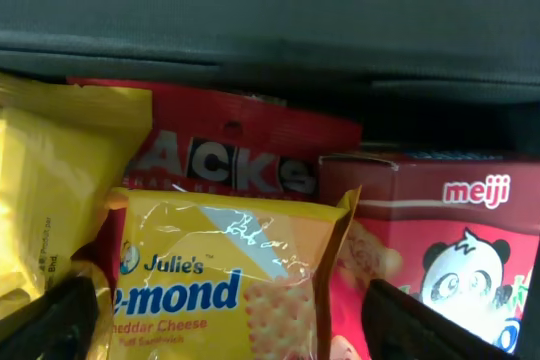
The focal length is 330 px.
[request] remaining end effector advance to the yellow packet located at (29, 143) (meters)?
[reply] 0.005
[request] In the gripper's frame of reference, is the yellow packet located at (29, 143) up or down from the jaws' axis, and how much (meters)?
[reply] 0.045 up
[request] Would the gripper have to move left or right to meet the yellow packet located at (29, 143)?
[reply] left
